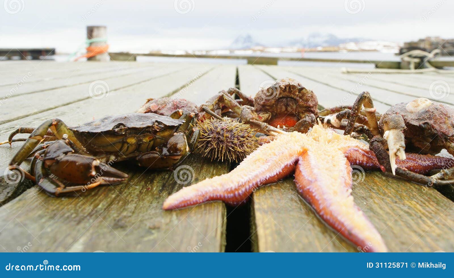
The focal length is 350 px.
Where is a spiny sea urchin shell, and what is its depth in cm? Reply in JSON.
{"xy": [226, 139], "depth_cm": 24.8}
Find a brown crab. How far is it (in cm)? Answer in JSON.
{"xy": [103, 149], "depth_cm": 22.3}
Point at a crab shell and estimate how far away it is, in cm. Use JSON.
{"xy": [123, 129], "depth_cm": 21.8}
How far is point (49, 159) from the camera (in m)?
0.201
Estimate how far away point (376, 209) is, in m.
0.196
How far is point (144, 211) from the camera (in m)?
0.193
